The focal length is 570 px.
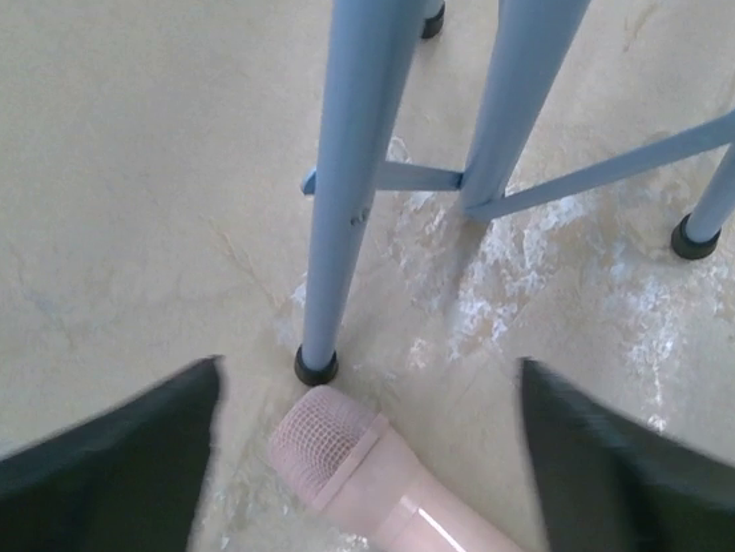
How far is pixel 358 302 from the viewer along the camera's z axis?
27.8 centimetres

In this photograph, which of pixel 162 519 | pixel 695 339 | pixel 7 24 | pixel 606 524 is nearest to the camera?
pixel 606 524

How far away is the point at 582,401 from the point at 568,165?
7.95 inches

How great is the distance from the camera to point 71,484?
80 mm

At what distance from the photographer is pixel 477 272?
0.906 feet

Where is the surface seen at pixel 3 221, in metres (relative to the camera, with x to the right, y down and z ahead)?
(-0.185, -0.028, 0.300)

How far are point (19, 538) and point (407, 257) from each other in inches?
8.79

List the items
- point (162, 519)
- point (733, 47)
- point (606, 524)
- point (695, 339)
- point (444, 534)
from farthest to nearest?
1. point (733, 47)
2. point (695, 339)
3. point (444, 534)
4. point (162, 519)
5. point (606, 524)

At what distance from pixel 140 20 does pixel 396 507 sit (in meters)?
0.284

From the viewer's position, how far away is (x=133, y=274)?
289 millimetres

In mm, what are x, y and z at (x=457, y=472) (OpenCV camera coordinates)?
(41, 90, 258)

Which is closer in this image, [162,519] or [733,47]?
[162,519]

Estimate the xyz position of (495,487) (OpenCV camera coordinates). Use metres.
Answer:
(0.058, 0.096, 0.255)

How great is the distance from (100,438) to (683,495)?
0.085 meters

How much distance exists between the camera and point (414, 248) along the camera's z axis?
281mm

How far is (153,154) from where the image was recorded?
0.989 ft

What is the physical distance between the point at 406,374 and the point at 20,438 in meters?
0.184

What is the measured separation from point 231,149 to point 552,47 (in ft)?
0.643

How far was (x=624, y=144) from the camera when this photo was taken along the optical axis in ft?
0.930

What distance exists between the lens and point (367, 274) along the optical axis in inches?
11.03

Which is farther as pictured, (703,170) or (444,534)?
(703,170)

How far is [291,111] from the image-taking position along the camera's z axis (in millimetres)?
301

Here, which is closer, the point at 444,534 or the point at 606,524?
the point at 606,524
